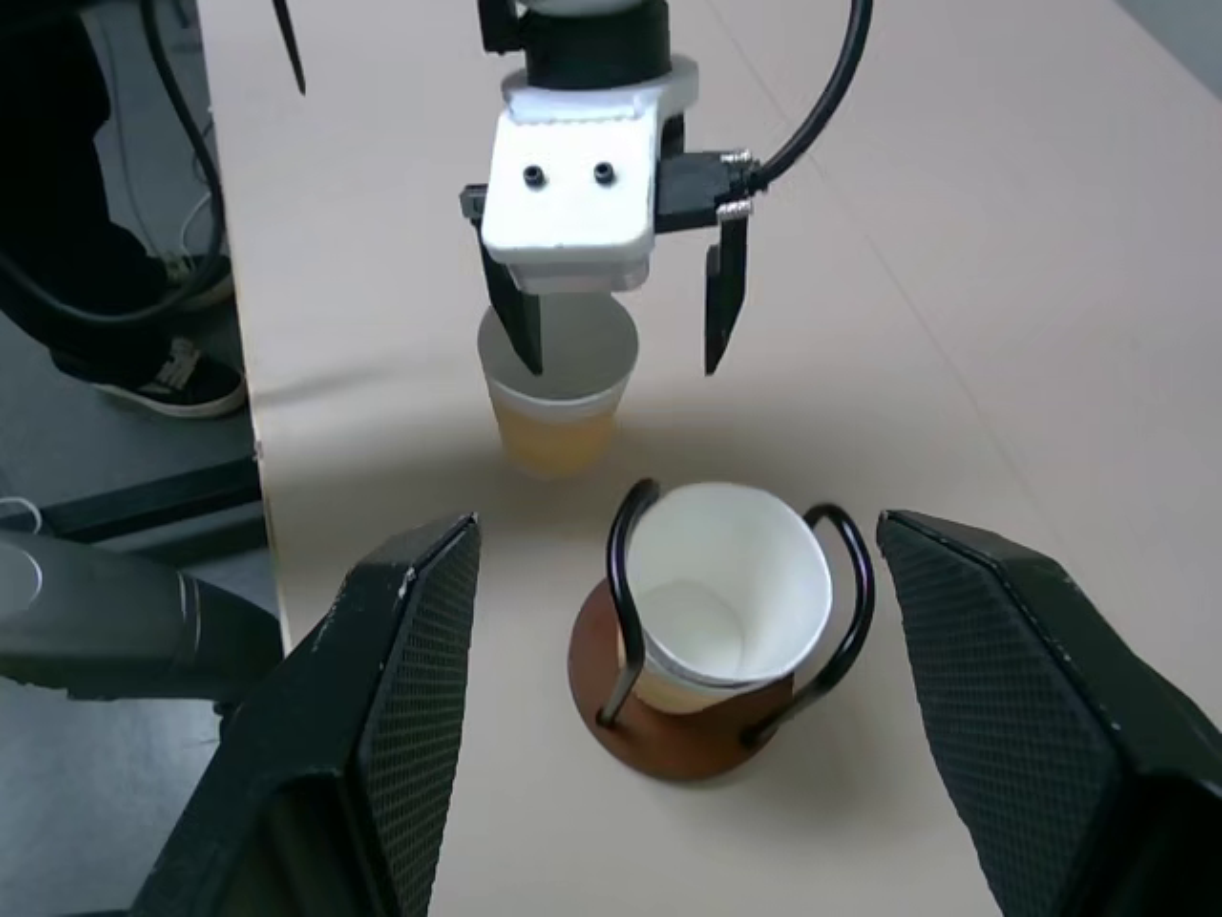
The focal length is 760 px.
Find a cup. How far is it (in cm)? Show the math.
Pixel: (554, 415)
Edge pixels: (492, 400), (633, 368)
Size in the image = √((633 − 492)² + (400 − 368)²) = 145 px
Actual size ≈ 6.5 cm
Depth = focal length × actual size / size in the image = 760 × 6.5 / 145 = 34.1 cm
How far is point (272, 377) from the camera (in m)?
0.412
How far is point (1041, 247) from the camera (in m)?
0.499
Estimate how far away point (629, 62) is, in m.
0.214
